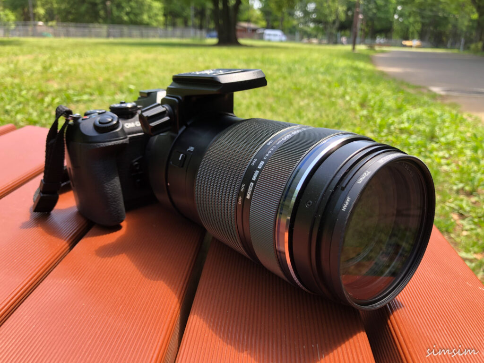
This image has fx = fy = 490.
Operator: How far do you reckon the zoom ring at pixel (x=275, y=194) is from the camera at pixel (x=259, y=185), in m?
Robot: Roughly 0.014 m
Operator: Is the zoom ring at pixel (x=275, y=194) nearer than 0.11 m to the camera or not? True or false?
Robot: False
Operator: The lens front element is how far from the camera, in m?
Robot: Roughly 0.278 m
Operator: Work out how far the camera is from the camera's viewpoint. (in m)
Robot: Roughly 0.273 m
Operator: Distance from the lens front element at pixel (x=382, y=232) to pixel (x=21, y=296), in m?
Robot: Roughly 0.208 m
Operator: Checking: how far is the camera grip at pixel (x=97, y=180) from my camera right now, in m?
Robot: Roughly 0.337 m
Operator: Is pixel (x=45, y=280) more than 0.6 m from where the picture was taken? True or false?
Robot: False
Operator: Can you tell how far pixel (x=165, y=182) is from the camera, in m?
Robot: Roughly 0.342 m
